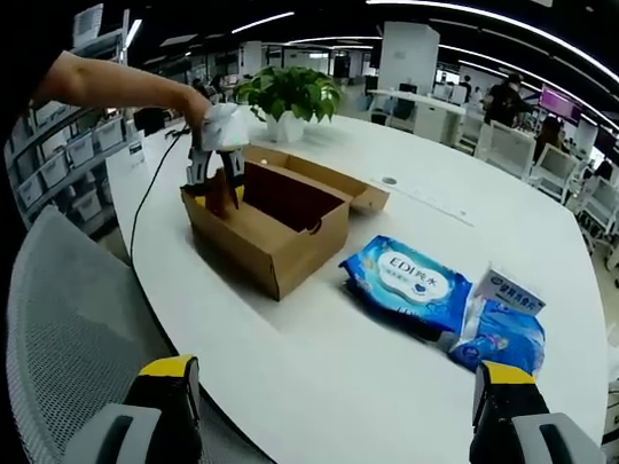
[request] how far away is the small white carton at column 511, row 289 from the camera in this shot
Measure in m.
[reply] That's 0.259 m.
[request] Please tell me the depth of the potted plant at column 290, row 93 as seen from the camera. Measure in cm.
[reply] The potted plant at column 290, row 93 sits about 70.8 cm away.
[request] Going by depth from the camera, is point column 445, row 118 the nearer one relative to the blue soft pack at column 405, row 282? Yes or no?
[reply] no
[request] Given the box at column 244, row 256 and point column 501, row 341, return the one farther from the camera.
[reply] The box at column 244, row 256 is further away.
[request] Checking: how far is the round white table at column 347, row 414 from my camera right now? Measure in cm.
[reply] Maybe 20.4 cm.
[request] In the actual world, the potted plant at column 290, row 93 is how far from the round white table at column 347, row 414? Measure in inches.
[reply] Approximately 32.8 in.
